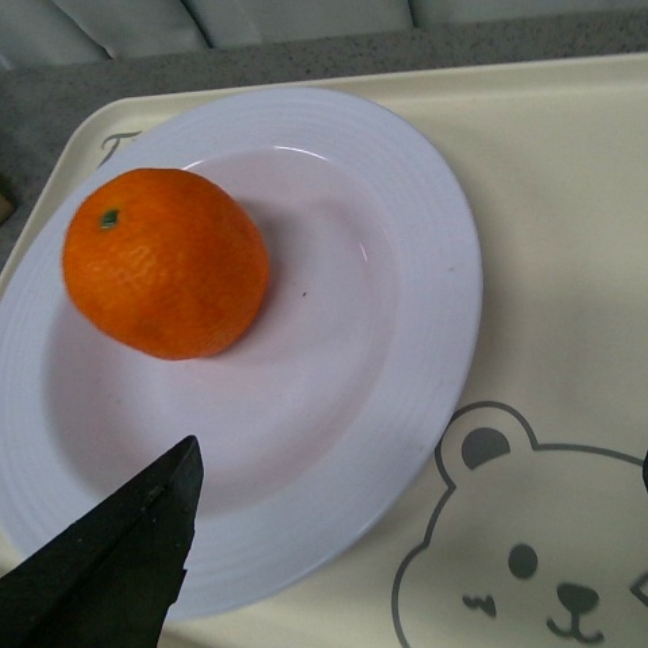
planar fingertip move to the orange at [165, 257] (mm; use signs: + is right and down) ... (-77, +0)
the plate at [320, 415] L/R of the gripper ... left
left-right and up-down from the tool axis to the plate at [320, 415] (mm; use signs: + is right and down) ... (-26, +57)
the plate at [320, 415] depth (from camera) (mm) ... 199
